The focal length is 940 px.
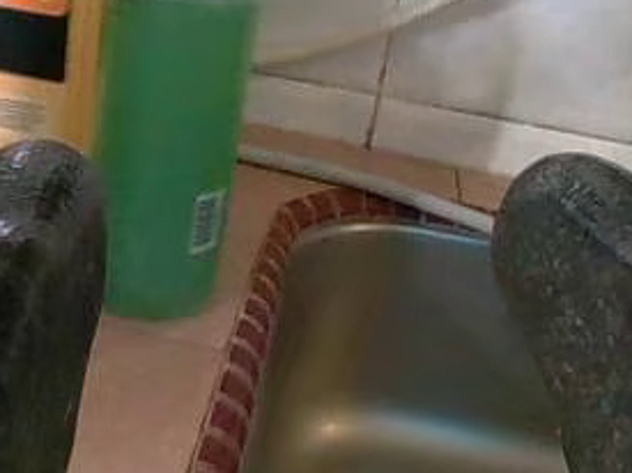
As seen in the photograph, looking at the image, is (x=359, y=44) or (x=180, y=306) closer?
(x=180, y=306)

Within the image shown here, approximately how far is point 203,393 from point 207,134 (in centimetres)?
9.7

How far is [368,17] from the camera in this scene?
1.900 ft

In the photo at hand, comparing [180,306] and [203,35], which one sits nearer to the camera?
[203,35]

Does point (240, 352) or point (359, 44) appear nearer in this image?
point (240, 352)

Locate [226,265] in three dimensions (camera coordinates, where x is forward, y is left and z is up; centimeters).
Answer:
(43.6, 4.3, -1.3)

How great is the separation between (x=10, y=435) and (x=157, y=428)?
264mm

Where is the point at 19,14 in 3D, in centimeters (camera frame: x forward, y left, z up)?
(40.7, 13.6, 10.1)

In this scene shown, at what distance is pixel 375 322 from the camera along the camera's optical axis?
1.813 feet

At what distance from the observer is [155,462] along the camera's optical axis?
0.309 meters

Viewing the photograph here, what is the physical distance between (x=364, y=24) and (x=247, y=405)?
0.304 metres

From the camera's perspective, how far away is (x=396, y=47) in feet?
1.924

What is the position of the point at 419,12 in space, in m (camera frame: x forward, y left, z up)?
(0.568, -0.063, 0.139)

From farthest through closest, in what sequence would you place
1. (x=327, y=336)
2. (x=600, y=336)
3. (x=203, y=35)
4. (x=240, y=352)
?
1. (x=327, y=336)
2. (x=240, y=352)
3. (x=203, y=35)
4. (x=600, y=336)

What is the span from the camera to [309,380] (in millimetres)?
533

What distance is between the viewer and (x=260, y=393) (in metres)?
0.376

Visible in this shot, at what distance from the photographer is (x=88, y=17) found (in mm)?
405

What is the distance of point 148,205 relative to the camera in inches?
14.07

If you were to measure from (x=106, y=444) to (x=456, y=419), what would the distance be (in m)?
0.316

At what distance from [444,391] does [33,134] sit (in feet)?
0.965

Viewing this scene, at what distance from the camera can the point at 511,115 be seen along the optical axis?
1.969 ft

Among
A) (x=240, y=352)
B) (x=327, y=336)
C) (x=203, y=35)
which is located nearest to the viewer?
(x=203, y=35)

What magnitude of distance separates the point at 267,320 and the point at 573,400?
0.324 metres
